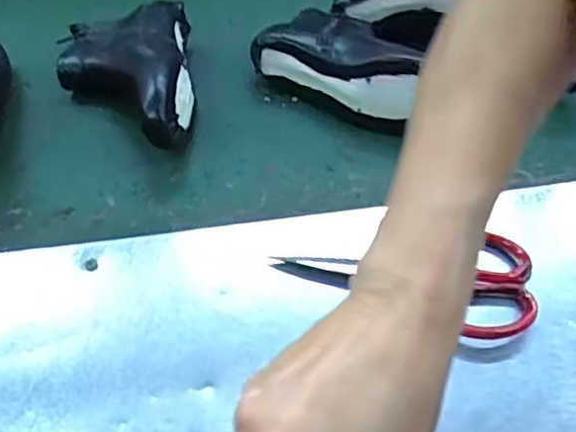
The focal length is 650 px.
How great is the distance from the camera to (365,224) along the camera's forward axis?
55.8 centimetres

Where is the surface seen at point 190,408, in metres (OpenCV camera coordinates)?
(-0.069, 0.136, 0.459)

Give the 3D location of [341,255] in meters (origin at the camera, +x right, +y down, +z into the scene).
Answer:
(0.044, 0.033, 0.537)

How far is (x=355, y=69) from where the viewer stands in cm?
67.4

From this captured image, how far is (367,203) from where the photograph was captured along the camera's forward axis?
0.619 m

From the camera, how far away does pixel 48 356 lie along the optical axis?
1.589ft

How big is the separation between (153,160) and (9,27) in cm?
48.1

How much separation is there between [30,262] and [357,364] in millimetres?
373

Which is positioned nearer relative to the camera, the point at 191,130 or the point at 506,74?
the point at 506,74

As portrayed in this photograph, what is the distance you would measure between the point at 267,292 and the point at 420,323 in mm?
278

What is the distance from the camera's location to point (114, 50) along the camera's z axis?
2.343ft

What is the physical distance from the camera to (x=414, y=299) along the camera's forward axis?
257mm

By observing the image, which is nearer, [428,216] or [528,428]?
[428,216]

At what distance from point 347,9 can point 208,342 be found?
47.9 cm

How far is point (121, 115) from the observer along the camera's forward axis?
70.5 cm

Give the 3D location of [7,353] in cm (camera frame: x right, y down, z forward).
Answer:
(-21.0, 10.3, 48.3)

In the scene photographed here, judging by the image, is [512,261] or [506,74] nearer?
[506,74]

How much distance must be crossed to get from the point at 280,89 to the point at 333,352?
522 mm

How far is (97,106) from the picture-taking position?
2.372ft

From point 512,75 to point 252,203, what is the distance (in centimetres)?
36.2

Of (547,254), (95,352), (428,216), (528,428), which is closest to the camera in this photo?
(428,216)

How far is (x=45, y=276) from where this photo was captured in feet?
1.725

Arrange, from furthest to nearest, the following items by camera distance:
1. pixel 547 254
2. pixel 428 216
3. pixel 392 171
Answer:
1. pixel 392 171
2. pixel 547 254
3. pixel 428 216
